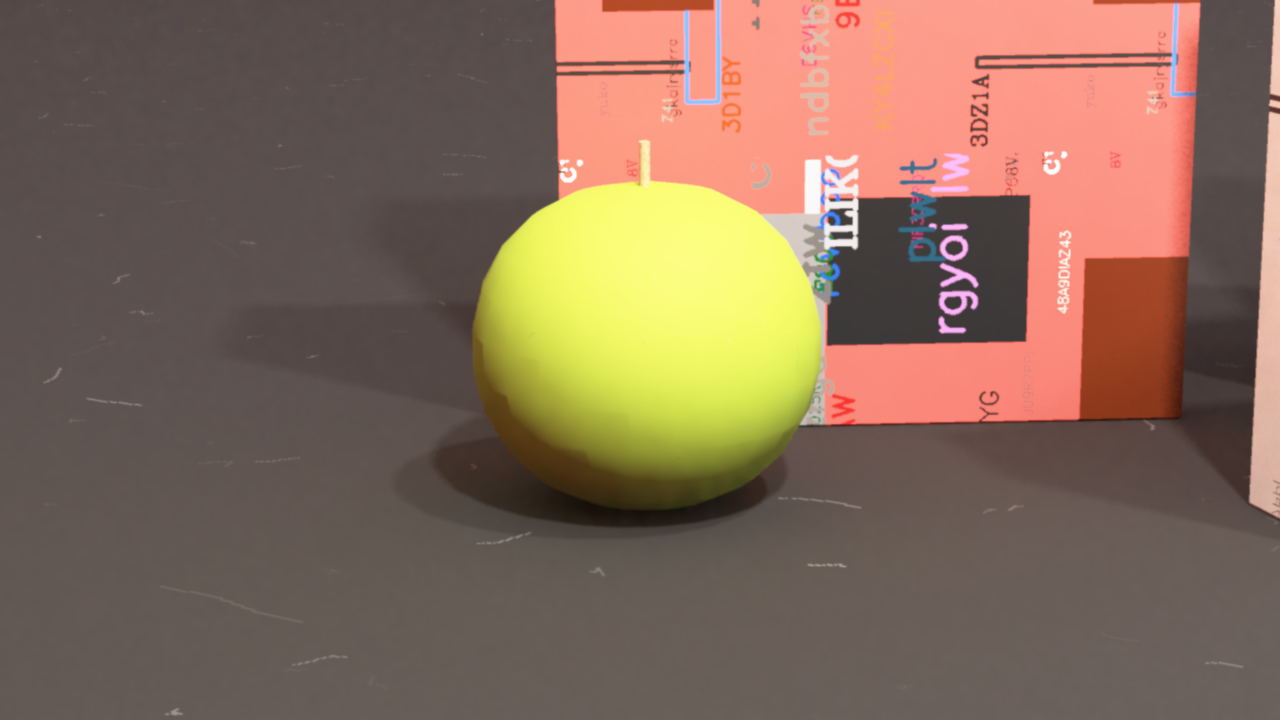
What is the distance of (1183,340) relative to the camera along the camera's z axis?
64.2cm

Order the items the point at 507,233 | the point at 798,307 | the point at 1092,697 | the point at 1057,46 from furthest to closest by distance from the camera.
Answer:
the point at 507,233, the point at 1057,46, the point at 798,307, the point at 1092,697

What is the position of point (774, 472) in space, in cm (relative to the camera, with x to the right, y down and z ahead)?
(3.3, 2.7, 60.7)

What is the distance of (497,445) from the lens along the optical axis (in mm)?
632

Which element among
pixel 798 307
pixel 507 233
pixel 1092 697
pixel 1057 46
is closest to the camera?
pixel 1092 697

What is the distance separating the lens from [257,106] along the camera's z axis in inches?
47.38

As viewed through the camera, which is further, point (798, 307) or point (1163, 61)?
point (1163, 61)

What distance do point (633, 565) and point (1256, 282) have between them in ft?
1.109

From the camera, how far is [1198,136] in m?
1.087

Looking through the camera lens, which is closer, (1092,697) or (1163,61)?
(1092,697)

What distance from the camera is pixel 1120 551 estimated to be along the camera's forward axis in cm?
54.6

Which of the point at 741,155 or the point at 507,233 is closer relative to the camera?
the point at 741,155

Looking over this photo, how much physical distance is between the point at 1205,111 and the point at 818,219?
573mm

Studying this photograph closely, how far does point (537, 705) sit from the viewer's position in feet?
1.522

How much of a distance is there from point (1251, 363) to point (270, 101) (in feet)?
2.088

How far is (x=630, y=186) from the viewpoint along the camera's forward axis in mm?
569

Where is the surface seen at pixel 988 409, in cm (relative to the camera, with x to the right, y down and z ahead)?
(9.0, 1.3, 64.5)

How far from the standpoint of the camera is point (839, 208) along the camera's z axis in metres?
0.631

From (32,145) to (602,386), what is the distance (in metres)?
0.621

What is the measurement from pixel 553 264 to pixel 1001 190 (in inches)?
5.47

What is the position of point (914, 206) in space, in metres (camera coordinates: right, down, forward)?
(0.069, -0.039, 0.631)

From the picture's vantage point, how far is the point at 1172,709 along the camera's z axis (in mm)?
459
